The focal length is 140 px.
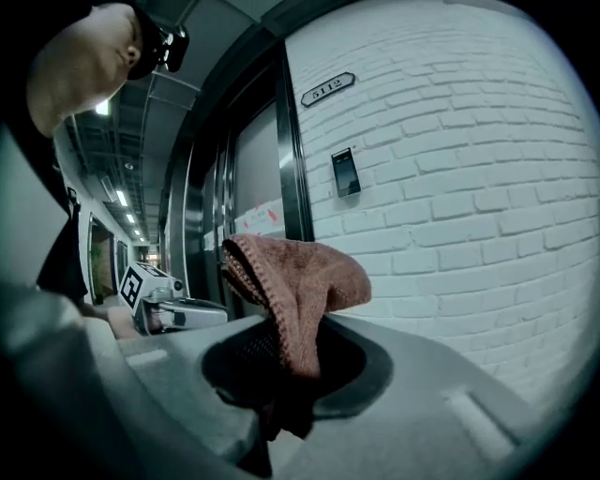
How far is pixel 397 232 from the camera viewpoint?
1.109ft

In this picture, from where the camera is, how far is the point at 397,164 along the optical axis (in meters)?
0.328

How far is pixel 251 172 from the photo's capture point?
1048 mm

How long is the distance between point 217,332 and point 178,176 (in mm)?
2820

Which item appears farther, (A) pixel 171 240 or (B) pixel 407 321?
(A) pixel 171 240

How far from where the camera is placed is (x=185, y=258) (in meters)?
1.669

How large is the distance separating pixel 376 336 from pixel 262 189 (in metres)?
1.020

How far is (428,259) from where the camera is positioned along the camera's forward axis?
0.951 feet

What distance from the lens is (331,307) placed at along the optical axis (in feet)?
0.326

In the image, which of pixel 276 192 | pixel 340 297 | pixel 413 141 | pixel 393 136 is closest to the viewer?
pixel 340 297

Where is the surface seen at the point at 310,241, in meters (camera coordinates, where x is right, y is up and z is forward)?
(0.035, -0.006, 0.480)

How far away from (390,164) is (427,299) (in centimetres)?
38.8

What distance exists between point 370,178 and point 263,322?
444 millimetres

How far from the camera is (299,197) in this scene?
48.7 centimetres

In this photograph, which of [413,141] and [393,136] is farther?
[393,136]

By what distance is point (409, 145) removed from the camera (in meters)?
0.303

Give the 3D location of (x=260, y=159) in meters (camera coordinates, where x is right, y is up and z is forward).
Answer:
(-0.310, 0.612, 0.983)

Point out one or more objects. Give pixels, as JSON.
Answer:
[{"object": "room number plate", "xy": [326, 88]}]
